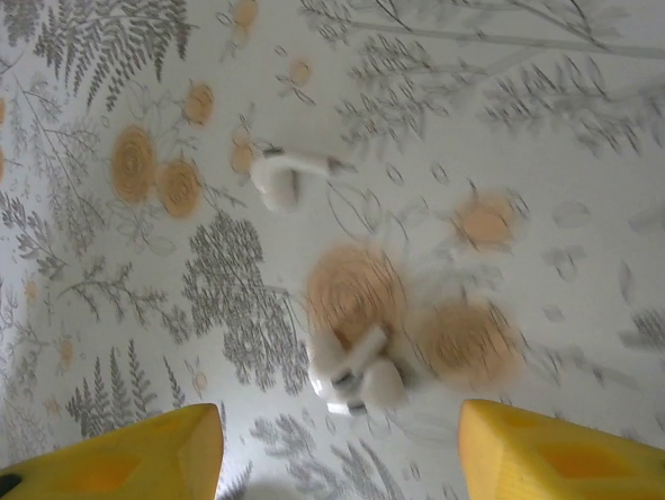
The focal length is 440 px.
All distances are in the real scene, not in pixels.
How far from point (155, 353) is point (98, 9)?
192mm

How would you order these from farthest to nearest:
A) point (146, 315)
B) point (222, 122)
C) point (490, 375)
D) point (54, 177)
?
1. point (54, 177)
2. point (146, 315)
3. point (222, 122)
4. point (490, 375)

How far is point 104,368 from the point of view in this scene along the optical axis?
0.816 feet

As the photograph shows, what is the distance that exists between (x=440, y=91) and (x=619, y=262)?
0.234 feet

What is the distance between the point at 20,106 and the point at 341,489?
31.9cm

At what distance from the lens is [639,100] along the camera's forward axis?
109 millimetres

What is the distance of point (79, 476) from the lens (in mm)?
68

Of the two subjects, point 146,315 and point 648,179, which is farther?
point 146,315

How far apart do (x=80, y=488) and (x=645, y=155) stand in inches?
5.39

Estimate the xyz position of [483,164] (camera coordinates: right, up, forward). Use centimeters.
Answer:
(4.5, 2.5, 13.1)

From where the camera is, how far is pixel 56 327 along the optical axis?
0.28 metres

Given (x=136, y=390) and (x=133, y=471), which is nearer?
(x=133, y=471)

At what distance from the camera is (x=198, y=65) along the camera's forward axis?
0.20 metres

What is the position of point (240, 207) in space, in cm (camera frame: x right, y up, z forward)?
(-3.9, 1.8, 18.7)

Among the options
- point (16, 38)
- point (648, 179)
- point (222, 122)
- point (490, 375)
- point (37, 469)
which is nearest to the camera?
point (37, 469)

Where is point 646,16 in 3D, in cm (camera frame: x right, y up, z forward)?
(7.8, 5.8, 10.8)

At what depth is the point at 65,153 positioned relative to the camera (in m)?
0.27

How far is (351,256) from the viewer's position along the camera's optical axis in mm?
157

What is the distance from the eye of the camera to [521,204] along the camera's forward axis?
4.93 inches

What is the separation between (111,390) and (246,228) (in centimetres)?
13.8

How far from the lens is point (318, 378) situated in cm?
14.7

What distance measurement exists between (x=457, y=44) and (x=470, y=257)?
65 mm
